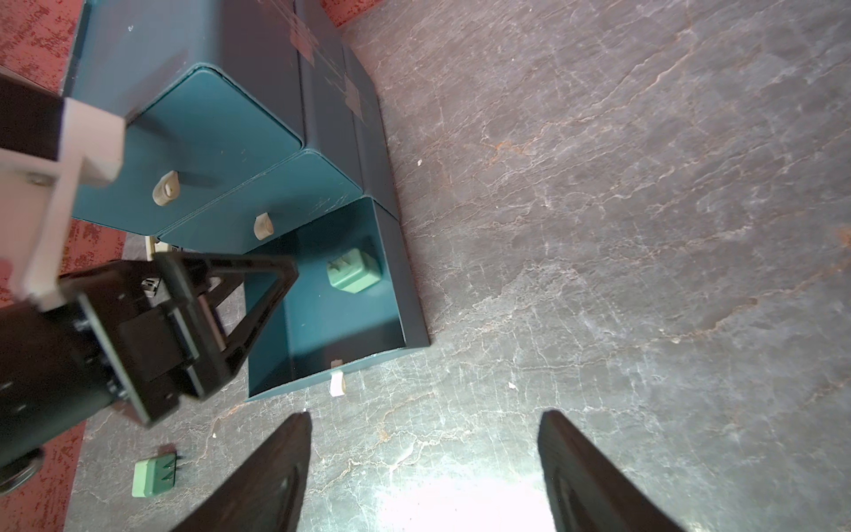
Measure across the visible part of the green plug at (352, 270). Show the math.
Real span ≈ 4.4 cm
Opposite edges: (344, 253), (363, 290)
Span in the image = √((363 - 344)² + (290 - 253)²) = 42 px
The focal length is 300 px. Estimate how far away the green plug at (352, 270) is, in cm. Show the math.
Depth = focal length × real span / span in the image = 300 × 4.4 / 42 = 31.4 cm
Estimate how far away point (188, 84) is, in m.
0.16
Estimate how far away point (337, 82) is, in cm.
29.2
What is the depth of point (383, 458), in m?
0.29
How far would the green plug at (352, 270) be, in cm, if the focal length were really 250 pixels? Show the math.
Depth = focal length × real span / span in the image = 250 × 4.4 / 42 = 26.2 cm
